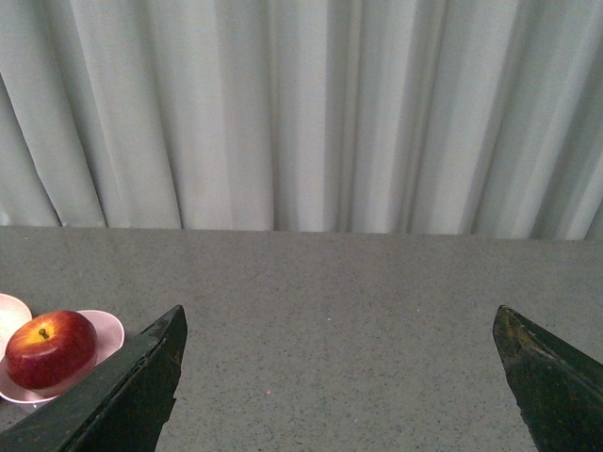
(1) How far forward, along the gripper's axis, is the apple at (x=50, y=349) from the tips of the jaws? Answer in millimetres. Roughly is fine. Reply in plain English.
Solution: Along where the gripper points, the separation between its tips and the apple at (x=50, y=349) is 177 millimetres.
(2) Fingertips to the bowl at (x=106, y=331): how far? Answer in millimetres. Roughly is fine. Reply in plain English.
Solution: Distance from the claw tips to the bowl at (x=106, y=331) is estimated at 424 millimetres.
(3) Before grasping the apple at (x=50, y=349), what lateral and vertical alignment move is needed? Answer in millimetres. Roughly is fine. Reply in plain English.
Solution: Depth aside, aligning with the apple at (x=50, y=349) needs a move of 252 millimetres left and 211 millimetres down.
